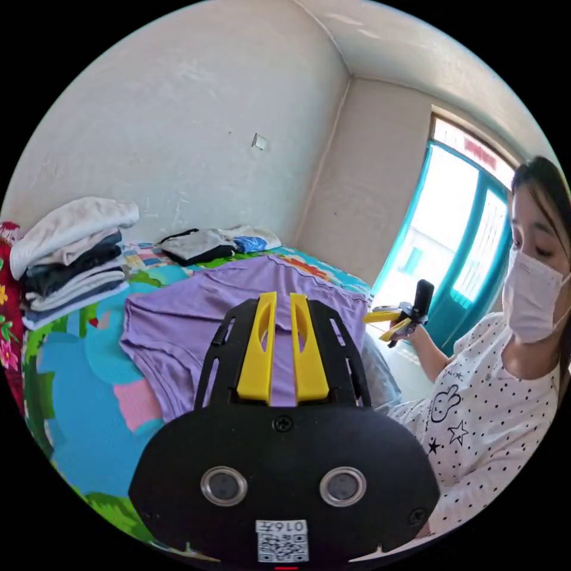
Operator: How far does the spot at (426, 200) lie from the point of view of this shot, in centimeters?
Robot: 133 cm
Operator: How far do you reckon the spot at (321, 438) is from the spot at (304, 240), in centimeters?
Robot: 212 cm
Operator: From where this photo was taken, how far away is the spot at (288, 180), in centimeters?
Robot: 135 cm
Operator: Which one is closer up, the spot at (359, 283) or the spot at (304, 240)?
Robot: the spot at (359, 283)
Operator: Nearer to camera: the spot at (321, 438), or the spot at (154, 331)?
Robot: the spot at (321, 438)
Operator: Not the pixel distance, the real one: how far is the spot at (154, 331) from the spot at (248, 182), in centimeters?
Robot: 112 cm
Operator: Can you tell how far the spot at (248, 182) is from the camera, in centimeters?
Robot: 102 cm
